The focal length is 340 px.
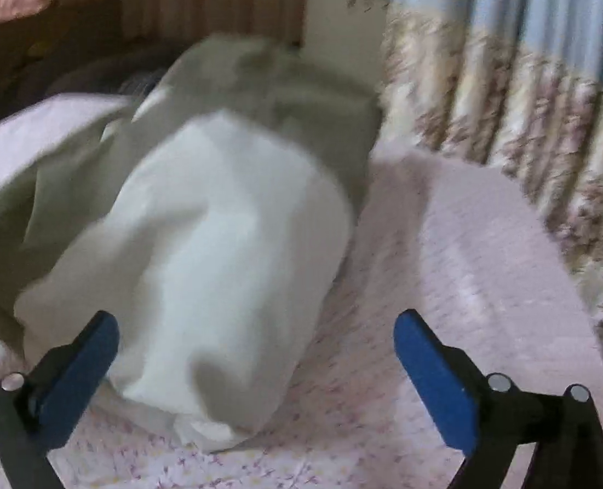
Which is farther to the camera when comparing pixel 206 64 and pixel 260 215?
pixel 206 64

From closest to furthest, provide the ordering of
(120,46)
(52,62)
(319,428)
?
(319,428)
(52,62)
(120,46)

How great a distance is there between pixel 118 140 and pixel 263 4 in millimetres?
3243

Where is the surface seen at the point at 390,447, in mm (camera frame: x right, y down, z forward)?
(59, 127, 178)

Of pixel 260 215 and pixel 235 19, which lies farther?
pixel 235 19

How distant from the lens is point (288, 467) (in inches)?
6.42

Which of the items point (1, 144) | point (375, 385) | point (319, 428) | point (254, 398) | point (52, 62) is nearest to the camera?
point (254, 398)

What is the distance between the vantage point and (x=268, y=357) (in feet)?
0.45

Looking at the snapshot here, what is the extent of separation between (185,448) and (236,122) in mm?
220

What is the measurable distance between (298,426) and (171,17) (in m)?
3.79

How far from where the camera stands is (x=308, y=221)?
18.2cm

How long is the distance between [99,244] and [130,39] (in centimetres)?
357.5

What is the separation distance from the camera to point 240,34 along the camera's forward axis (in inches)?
110.88

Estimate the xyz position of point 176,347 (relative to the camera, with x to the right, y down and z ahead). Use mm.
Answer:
(-54, 47, 139)

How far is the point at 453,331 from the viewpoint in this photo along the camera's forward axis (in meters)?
0.25

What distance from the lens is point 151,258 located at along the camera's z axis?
155 millimetres

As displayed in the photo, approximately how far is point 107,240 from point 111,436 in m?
0.12

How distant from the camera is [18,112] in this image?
4.655ft

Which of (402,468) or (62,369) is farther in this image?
(402,468)

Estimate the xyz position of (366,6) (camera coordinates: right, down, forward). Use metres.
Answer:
(0.552, -1.738, 2.017)

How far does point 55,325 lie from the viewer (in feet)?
0.45

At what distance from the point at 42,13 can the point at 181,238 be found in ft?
10.90

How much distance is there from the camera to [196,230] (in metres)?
0.16
